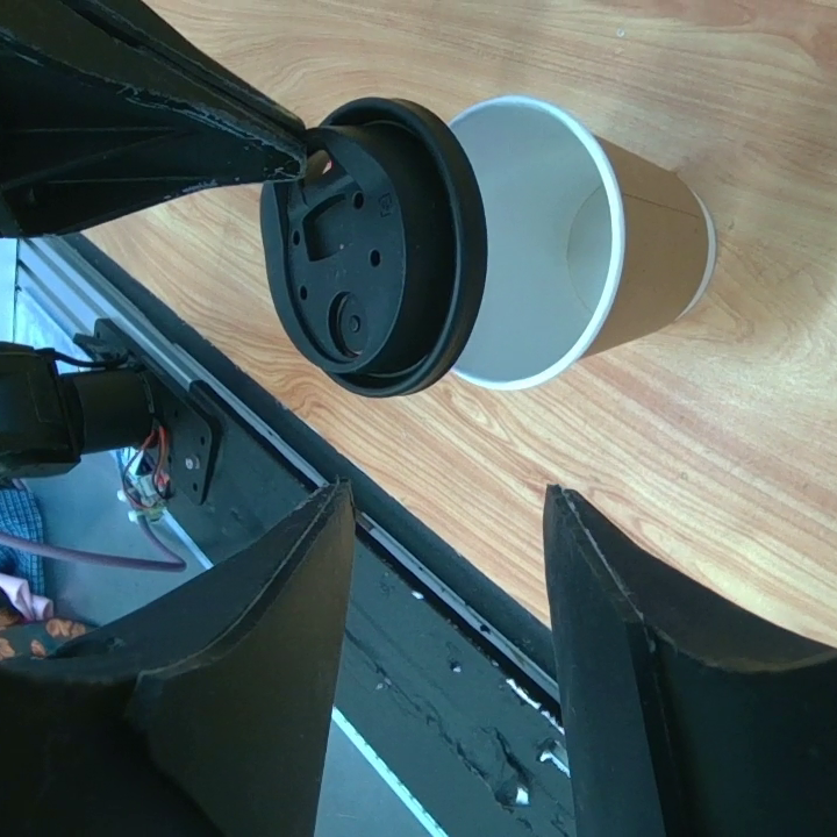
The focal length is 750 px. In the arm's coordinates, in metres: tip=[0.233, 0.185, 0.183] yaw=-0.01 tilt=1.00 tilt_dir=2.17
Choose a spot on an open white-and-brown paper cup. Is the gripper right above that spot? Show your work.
Open white-and-brown paper cup: pixel (649, 235)
Where the gripper would land: (759, 418)
Offset right in the picture ≈ -0.009 m
Offset up in the picture ≈ 0.061 m
Picture right, in the arm's axes = (cos(yaw), sin(yaw)) = (cos(-0.01), sin(-0.01)) = (1.000, -0.010)
Picture up, in the arm's axes = (-sin(yaw), cos(yaw)) = (0.010, 1.000)
Move = offset right · picture right + offset up · picture up = -0.009 · (1.000, -0.010) + 0.061 · (0.010, 1.000) = (-0.008, 0.061) m
New position = tip + move = (0.233, 0.185) + (-0.008, 0.061) = (0.225, 0.246) m
Distance to move = √((-0.008)² + 0.061²) = 0.062 m
Lined up (within 0.02 m)? 0.062 ≥ 0.02, so no
